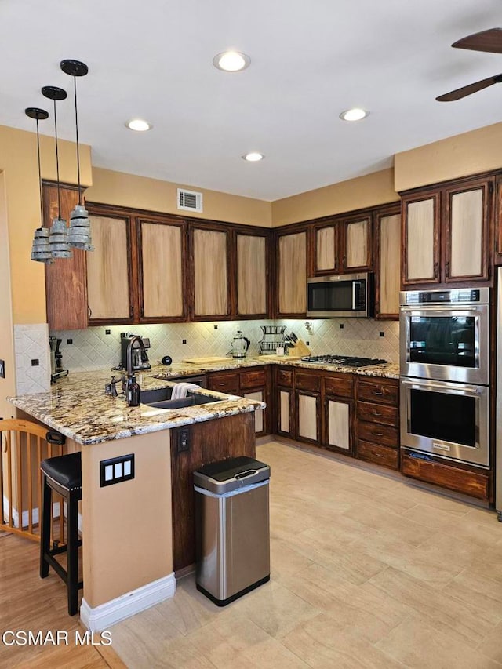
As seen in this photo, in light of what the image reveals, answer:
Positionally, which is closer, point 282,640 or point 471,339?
point 282,640

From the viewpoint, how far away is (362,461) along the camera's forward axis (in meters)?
4.29

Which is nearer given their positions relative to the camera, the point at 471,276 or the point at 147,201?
the point at 471,276

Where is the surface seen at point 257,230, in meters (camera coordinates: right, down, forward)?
(0.08, -1.28, 5.51)

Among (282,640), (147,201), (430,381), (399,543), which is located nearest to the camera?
(282,640)

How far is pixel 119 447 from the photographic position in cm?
221

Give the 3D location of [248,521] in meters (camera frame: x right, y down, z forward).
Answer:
(-0.01, 1.00, 2.38)

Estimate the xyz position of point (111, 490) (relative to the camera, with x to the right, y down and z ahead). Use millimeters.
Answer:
(-678, 760, 2182)

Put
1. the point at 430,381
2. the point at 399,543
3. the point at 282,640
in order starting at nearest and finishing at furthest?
the point at 282,640 < the point at 399,543 < the point at 430,381

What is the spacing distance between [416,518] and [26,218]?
11.6ft

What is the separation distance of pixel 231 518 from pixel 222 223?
361cm

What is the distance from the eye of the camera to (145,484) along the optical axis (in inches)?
90.7

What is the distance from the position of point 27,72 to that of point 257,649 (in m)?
3.14

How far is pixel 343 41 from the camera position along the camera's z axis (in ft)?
7.27

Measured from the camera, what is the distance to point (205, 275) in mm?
4988

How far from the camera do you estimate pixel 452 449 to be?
139 inches

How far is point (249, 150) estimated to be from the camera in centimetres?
373

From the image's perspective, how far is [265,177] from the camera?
4.56m

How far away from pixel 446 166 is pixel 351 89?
4.16 ft

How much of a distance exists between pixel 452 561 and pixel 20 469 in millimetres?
2845

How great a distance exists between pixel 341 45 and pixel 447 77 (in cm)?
76

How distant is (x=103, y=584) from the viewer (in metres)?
2.17

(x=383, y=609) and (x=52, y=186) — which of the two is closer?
(x=383, y=609)
